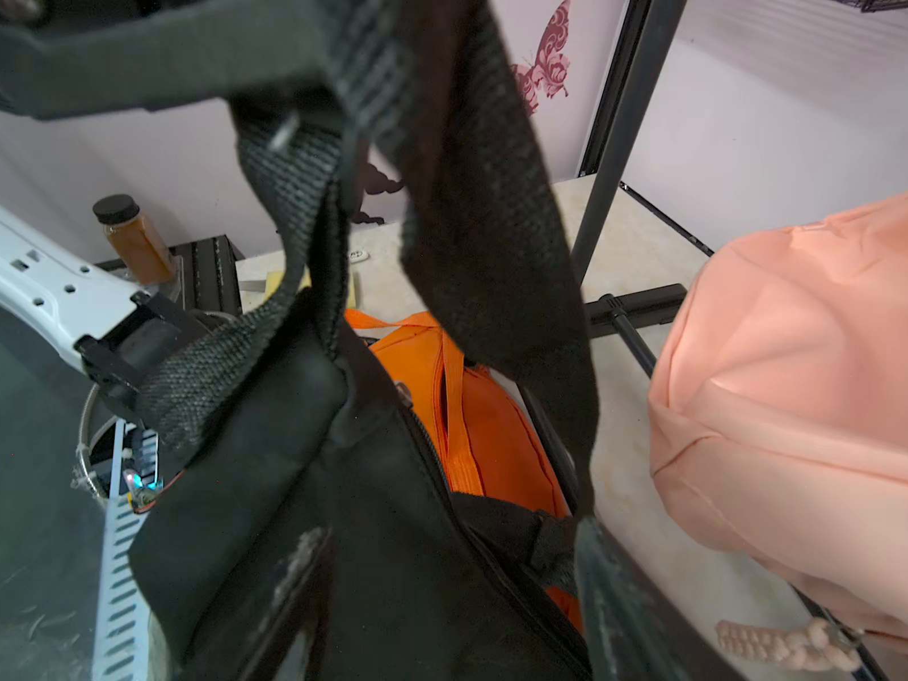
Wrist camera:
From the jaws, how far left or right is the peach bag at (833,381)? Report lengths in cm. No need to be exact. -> right 18 cm
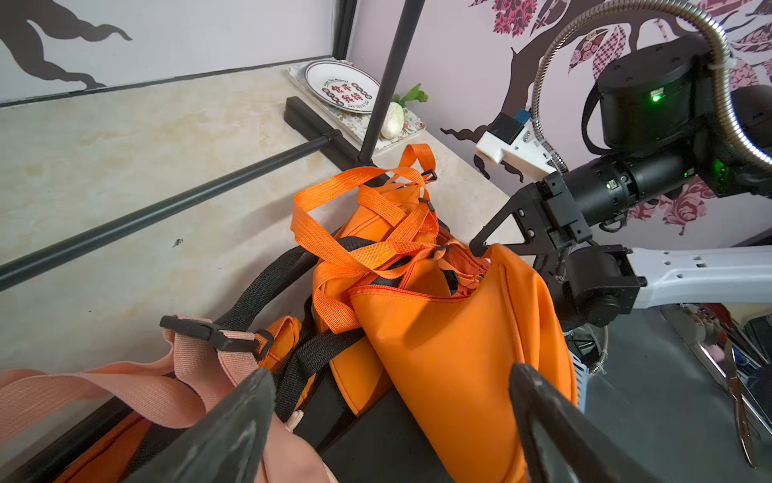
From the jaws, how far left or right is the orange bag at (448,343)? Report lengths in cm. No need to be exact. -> right 4 cm
